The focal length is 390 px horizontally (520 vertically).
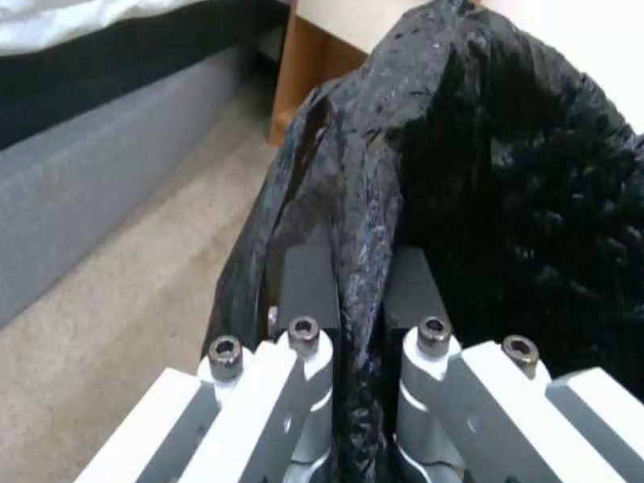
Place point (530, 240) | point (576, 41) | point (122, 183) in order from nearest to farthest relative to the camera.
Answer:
point (530, 240) < point (122, 183) < point (576, 41)

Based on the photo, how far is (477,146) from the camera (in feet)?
0.584

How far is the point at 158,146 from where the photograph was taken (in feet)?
2.565

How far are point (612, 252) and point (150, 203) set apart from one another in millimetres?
779

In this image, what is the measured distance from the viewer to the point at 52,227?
57.9 centimetres

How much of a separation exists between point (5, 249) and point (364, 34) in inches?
28.70

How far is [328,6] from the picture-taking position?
88.4 cm

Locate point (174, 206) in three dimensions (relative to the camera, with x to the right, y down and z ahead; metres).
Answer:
(-0.311, -0.056, 0.815)

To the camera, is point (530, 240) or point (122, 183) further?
point (122, 183)

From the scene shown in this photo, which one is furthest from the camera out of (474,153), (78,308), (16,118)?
(78,308)

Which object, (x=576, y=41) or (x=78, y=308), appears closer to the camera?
(x=78, y=308)

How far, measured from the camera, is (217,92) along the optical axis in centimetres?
100.5

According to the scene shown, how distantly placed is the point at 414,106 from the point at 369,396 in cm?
6.2

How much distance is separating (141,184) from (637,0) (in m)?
1.163

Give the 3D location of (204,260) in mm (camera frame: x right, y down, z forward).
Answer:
(-226, 27, 749)

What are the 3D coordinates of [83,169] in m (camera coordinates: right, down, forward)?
(-0.373, -0.085, 0.600)

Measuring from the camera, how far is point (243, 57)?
3.759 feet

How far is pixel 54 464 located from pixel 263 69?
3.615ft

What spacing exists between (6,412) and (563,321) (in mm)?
621

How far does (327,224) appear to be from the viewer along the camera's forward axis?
0.117 m

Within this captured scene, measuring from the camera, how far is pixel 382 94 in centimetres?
11.7

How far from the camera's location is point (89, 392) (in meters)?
0.539

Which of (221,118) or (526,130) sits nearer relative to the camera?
(526,130)
